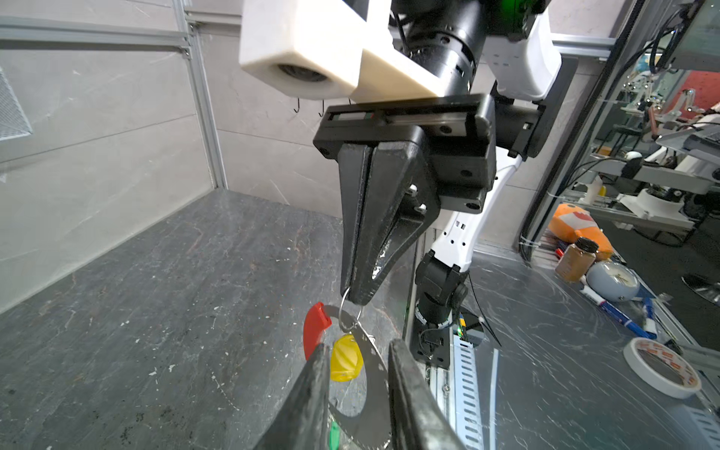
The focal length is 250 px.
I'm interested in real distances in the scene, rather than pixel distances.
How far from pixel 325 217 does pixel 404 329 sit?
0.407 metres

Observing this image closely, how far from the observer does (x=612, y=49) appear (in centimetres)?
47.8

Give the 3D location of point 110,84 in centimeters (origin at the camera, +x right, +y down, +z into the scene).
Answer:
(-56.8, -27.2, 57.1)

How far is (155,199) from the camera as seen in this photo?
0.715 m

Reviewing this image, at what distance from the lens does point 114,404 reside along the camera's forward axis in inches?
14.22

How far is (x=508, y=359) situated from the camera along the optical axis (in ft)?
1.516

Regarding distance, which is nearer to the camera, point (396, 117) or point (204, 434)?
point (396, 117)

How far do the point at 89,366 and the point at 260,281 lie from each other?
0.908 feet

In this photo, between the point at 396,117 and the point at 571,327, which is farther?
the point at 571,327

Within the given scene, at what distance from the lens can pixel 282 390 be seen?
393 mm

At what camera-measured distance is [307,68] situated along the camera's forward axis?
84mm

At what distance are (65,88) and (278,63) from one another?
73.4 centimetres

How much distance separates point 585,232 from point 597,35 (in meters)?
0.450

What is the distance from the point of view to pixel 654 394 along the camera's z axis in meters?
0.431

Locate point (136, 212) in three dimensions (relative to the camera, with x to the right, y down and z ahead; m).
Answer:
(-0.597, -0.002, 0.674)

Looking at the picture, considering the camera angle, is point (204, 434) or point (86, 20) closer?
point (204, 434)

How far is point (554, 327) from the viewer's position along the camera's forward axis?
52.5cm
